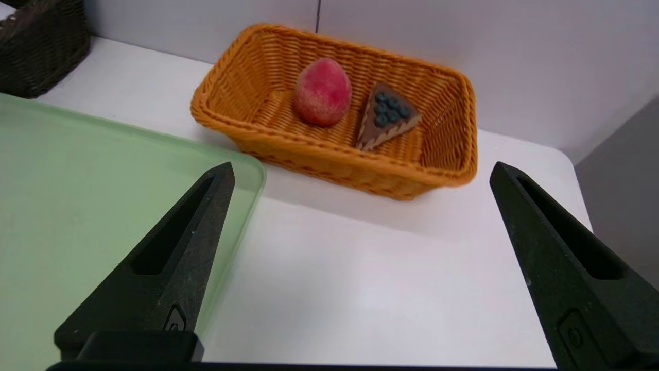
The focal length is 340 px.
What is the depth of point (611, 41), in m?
0.375
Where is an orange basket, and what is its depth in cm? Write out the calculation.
Location: (334, 164)
Opposite edges: (205, 76), (477, 148)
Apparent span = sqrt((477 - 205)^2 + (148 - 76)^2) = 281 px
Real span ≈ 30.0 cm
Distance = focal length * real span / apparent span = 340 * 30.0 / 281 = 36.3 cm
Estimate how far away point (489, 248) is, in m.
0.380
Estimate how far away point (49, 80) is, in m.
0.432
